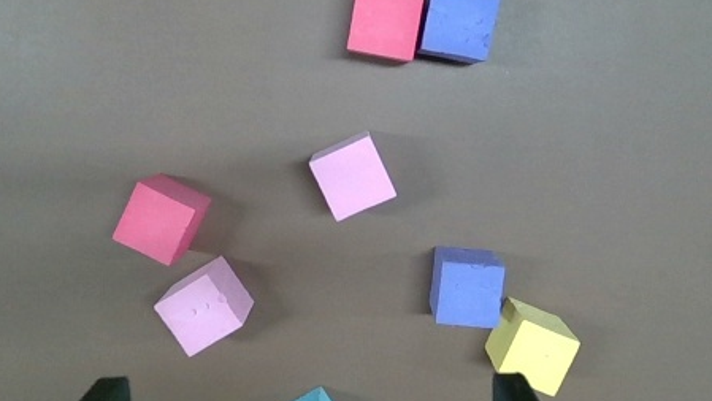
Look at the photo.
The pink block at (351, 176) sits 54.6 cm from the camera.
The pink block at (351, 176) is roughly 6.1 cm across.
